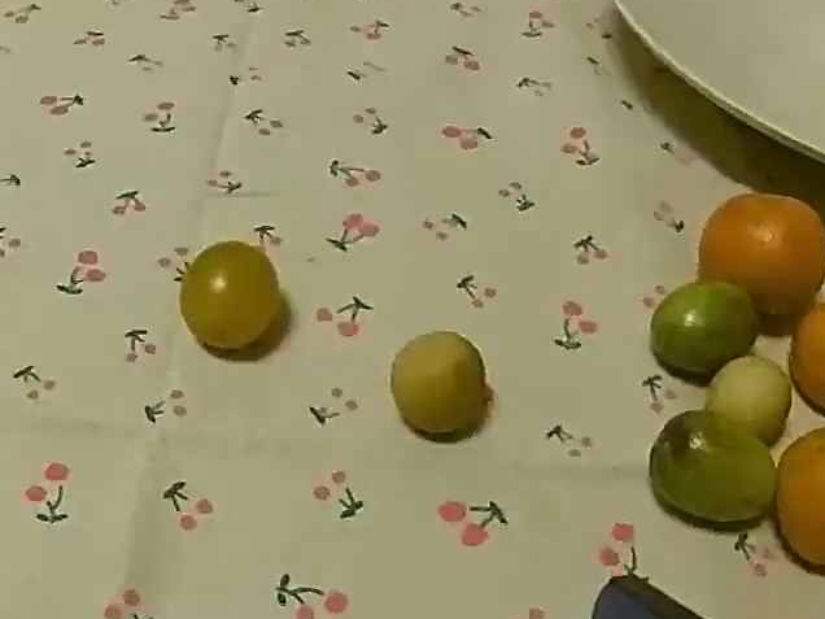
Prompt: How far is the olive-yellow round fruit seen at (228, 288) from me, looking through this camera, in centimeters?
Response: The depth is 26.7 centimeters.

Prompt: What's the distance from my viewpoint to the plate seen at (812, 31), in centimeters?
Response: 38.0 centimeters or so.

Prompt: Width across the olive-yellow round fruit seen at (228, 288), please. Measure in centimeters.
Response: Just about 2.8 centimeters.

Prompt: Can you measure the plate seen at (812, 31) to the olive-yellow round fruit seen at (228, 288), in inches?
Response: Best guess: 12.3 inches.

